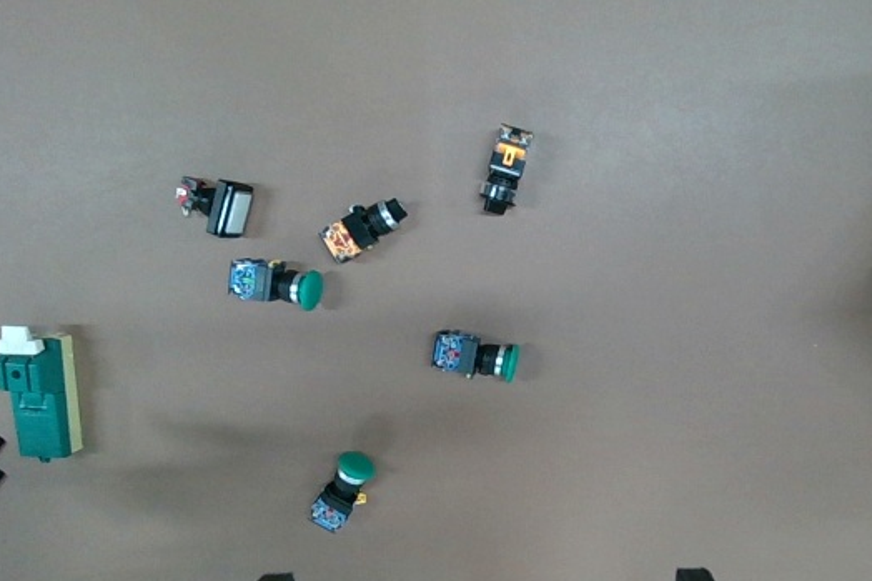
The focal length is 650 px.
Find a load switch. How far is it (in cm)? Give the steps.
Location: (39, 390)
Opposite edges: (30, 330), (45, 459)
Apparent span = √((45 - 30)² + (459 - 330)²) = 130 px
Physical span ≈ 12.9 cm
Depth = focal length · physical span / apparent span = 650 · 12.9 / 130 = 64.5 cm
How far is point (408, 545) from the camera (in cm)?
67.9
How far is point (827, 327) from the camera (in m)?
0.623
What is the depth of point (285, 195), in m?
0.603
